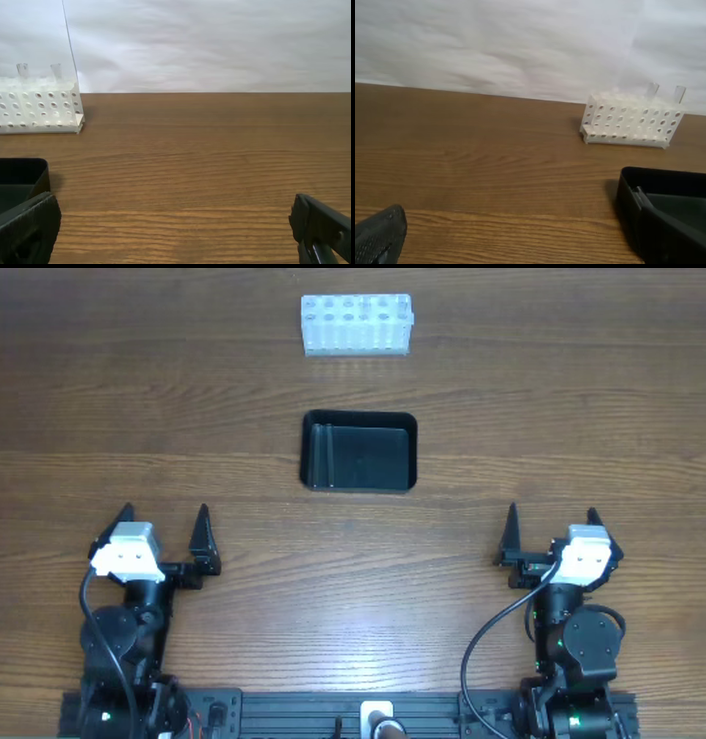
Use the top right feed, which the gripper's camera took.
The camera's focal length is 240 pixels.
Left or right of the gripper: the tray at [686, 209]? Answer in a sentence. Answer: The answer is right.
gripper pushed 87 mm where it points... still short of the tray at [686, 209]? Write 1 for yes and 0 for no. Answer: 1
